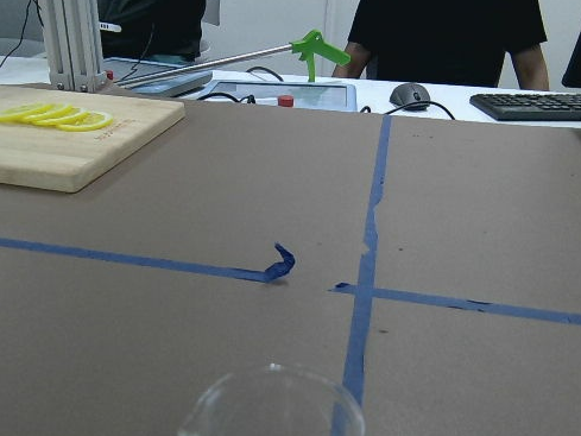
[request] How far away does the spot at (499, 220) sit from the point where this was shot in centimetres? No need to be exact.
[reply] around 43 centimetres
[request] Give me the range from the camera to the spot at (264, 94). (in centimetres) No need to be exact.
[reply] around 107 centimetres
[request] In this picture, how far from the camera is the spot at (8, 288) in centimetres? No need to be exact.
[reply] around 32 centimetres
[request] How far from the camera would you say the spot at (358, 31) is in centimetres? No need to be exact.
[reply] around 175 centimetres
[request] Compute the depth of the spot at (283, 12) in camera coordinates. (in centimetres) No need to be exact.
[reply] around 251 centimetres
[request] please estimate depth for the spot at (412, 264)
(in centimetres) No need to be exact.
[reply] around 36 centimetres
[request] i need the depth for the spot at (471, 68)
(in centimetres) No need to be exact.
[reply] around 167 centimetres
